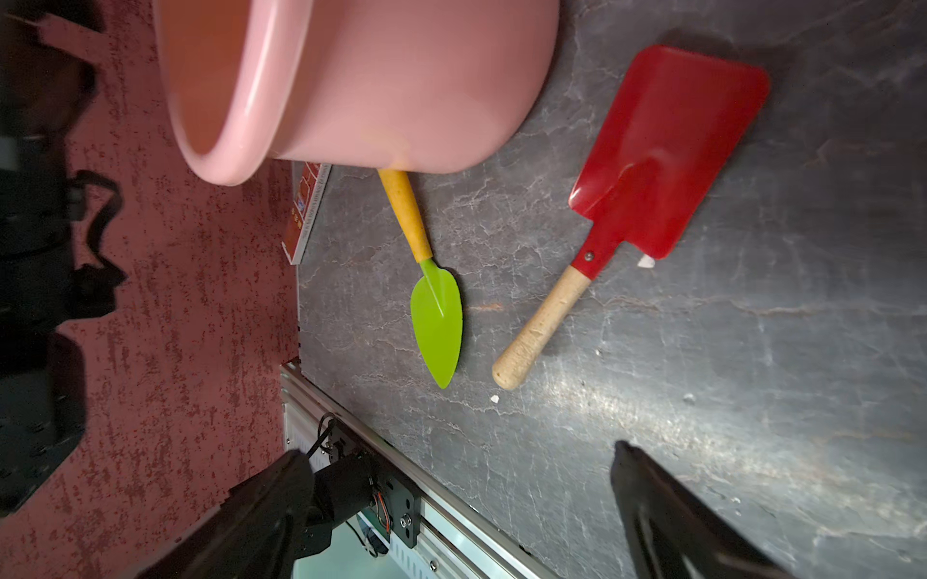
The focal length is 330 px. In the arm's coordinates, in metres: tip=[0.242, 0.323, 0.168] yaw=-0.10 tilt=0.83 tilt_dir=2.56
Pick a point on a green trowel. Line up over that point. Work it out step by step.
Green trowel: at (436, 294)
Spot straight below the gripper: (630, 350)
Offset right in the image ≈ -0.169 m
Offset up in the image ≈ 0.016 m
Image right, in the arm's axes = (cos(yaw), sin(yaw)) = (cos(-0.10), sin(-0.10)) = (0.995, -0.100)
Image up, in the arm's axes = (-sin(yaw), cos(yaw)) = (0.100, 0.995)
Move = offset right × image right + offset up × image up = -0.169 × (0.995, -0.100) + 0.016 × (0.100, 0.995) = (-0.167, 0.033) m
Target = tip + move = (0.242, 0.323) + (-0.167, 0.033) = (0.075, 0.356) m
Distance to move = √((-0.167)² + 0.033²) = 0.170 m
Already lined up (within 0.02 m)? 0.170 ≥ 0.02, so no
